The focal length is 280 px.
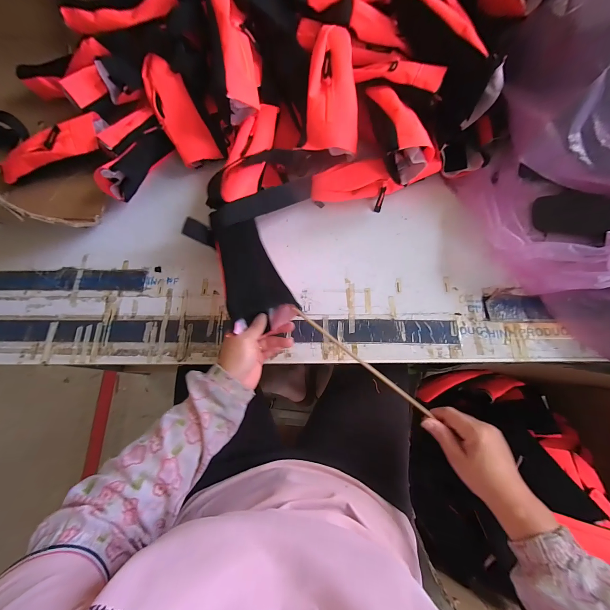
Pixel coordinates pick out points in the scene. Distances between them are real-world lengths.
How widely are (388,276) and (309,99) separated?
323 millimetres

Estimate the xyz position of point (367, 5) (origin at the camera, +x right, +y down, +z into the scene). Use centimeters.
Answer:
(10.6, -51.0, 47.2)

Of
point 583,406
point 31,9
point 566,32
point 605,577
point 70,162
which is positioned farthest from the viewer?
point 583,406

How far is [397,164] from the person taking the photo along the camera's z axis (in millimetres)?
480

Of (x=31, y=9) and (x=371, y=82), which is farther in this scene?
(x=31, y=9)

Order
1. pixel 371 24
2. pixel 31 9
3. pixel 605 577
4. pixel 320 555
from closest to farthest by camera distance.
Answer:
pixel 320 555
pixel 605 577
pixel 371 24
pixel 31 9

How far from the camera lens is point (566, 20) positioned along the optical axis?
1.321ft

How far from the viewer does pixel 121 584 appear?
0.183 meters

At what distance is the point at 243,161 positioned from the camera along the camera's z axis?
46.9 cm

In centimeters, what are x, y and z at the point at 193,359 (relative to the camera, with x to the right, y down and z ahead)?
(-18.7, 9.2, 46.3)

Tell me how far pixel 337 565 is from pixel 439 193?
0.568 m

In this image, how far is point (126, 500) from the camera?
0.943ft

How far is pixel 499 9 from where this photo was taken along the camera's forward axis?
47.5 centimetres

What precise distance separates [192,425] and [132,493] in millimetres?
82

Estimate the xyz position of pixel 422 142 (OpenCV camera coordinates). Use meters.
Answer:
(0.180, -0.249, 0.424)

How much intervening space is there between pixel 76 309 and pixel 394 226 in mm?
597

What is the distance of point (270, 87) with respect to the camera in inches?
20.61

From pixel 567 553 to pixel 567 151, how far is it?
1.653 ft

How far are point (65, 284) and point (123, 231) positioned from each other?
13.8cm

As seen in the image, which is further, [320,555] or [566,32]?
[566,32]

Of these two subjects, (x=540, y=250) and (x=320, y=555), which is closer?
(x=320, y=555)

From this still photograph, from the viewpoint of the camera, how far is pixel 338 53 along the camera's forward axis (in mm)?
463

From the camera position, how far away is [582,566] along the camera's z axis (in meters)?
0.264
